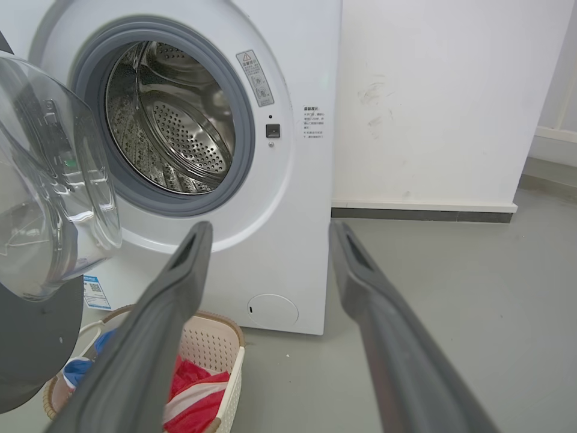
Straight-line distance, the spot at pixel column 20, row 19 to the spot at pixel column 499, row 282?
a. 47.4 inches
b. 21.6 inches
a
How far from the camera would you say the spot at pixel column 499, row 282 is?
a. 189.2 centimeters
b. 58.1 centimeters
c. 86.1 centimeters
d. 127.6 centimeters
c
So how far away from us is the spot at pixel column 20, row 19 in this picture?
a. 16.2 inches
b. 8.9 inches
a
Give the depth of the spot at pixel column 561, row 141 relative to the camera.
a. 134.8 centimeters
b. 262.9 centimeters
a
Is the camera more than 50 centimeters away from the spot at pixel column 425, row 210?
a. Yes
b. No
a
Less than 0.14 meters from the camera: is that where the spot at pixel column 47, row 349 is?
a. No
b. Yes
a
